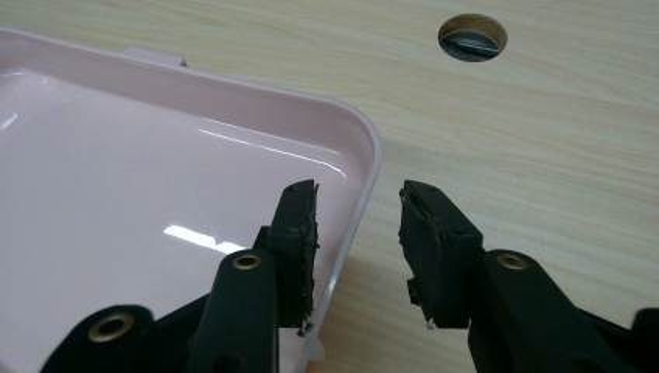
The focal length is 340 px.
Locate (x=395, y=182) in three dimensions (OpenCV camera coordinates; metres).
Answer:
(0.043, -0.002, 0.216)

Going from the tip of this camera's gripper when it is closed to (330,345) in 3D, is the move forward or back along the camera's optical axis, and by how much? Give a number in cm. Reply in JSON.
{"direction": "forward", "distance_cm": 7.0}

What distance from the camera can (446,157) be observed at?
21.9cm

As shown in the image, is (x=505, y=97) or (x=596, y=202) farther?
(x=505, y=97)

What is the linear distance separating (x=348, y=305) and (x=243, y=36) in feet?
0.766

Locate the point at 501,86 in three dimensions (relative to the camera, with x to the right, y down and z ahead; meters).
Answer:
(0.121, -0.070, 0.236)

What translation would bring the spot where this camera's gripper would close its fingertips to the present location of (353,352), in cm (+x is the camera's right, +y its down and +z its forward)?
(0.4, 8.2, 6.7)

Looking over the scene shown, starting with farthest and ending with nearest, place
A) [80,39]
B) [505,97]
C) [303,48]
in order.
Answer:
1. [80,39]
2. [303,48]
3. [505,97]

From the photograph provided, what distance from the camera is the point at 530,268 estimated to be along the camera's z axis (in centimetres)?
6.9

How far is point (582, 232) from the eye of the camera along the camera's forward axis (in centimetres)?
19.0

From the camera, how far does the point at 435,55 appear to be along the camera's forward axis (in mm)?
255

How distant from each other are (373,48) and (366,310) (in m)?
0.193

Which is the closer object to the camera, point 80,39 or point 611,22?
point 611,22

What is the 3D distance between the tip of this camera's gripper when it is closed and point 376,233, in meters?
0.097

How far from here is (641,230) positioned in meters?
0.186

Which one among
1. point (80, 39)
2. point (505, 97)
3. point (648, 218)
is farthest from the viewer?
point (80, 39)

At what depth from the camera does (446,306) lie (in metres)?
0.077

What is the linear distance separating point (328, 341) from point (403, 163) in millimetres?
117

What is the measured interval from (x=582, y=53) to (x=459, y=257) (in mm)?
249

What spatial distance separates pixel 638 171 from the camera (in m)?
0.200

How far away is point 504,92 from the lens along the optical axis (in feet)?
0.767

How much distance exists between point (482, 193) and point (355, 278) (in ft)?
0.307

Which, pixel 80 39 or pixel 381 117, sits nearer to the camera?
pixel 381 117

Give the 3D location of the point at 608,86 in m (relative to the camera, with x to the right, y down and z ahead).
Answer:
(0.188, -0.067, 0.226)

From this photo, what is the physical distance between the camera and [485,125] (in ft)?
0.738

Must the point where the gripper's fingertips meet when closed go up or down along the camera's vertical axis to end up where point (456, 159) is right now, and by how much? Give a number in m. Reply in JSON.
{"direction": "up", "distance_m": 0.024}

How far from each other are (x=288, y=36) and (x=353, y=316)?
223mm
